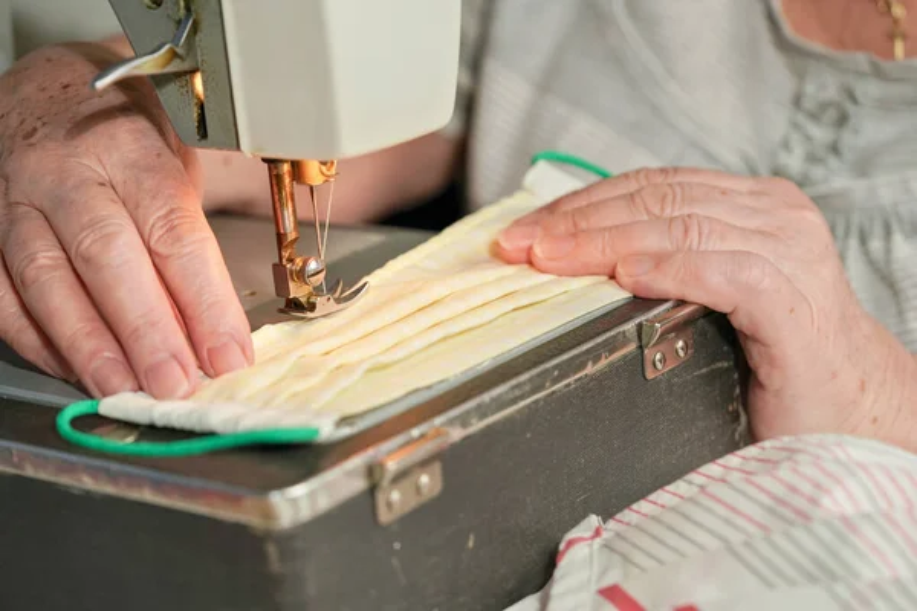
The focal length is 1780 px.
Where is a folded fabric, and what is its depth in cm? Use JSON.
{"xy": [393, 333], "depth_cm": 48.0}
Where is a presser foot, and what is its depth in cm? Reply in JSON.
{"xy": [324, 301], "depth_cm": 49.8}
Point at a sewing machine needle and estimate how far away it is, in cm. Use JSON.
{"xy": [317, 229], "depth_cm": 49.9}
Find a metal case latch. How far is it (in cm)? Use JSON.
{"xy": [410, 475], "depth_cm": 43.4}
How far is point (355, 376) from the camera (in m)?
0.455
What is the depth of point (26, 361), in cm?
49.7
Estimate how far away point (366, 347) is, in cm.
47.3
